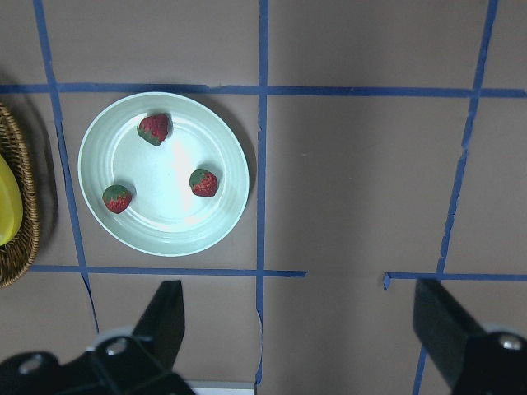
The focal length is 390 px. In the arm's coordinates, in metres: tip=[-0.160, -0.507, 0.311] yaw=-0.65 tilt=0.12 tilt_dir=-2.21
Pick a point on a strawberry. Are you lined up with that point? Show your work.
Strawberry: at (203, 181)
Where the gripper would land: (284, 145)
Offset right in the picture ≈ -0.092 m
Offset up in the picture ≈ -0.033 m
Picture right, in the arm's axes = (cos(yaw), sin(yaw)) = (cos(-0.65), sin(-0.65)) = (0.796, -0.605)
Picture up, in the arm's axes = (-sin(yaw), cos(yaw)) = (0.605, 0.796)
Move = offset right × picture right + offset up × picture up = -0.092 × (0.796, -0.605) + (-0.033) × (0.605, 0.796) = (-0.093, 0.029) m
Target = tip + move = (-0.160, -0.507) + (-0.093, 0.029) = (-0.253, -0.478) m
Distance to move = √((-0.093)² + 0.029²) = 0.097 m
Lined up (within 0.02 m)? 0.097 ≥ 0.02, so no
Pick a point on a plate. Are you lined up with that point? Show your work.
Plate: at (167, 221)
Where the gripper would land: (284, 145)
Offset right in the picture ≈ -0.147 m
Offset up in the picture ≈ -0.093 m
Picture right, in the arm's axes = (cos(yaw), sin(yaw)) = (cos(-0.65), sin(-0.65)) = (0.796, -0.605)
Picture up, in the arm's axes = (-sin(yaw), cos(yaw)) = (0.605, 0.796)
Move = offset right × picture right + offset up × picture up = -0.147 × (0.796, -0.605) + (-0.093) × (0.605, 0.796) = (-0.173, 0.015) m
Target = tip + move = (-0.160, -0.507) + (-0.173, 0.015) = (-0.333, -0.492) m
Distance to move = √((-0.173)² + 0.015²) = 0.174 m
Lined up (within 0.02 m)? 0.174 ≥ 0.02, so no
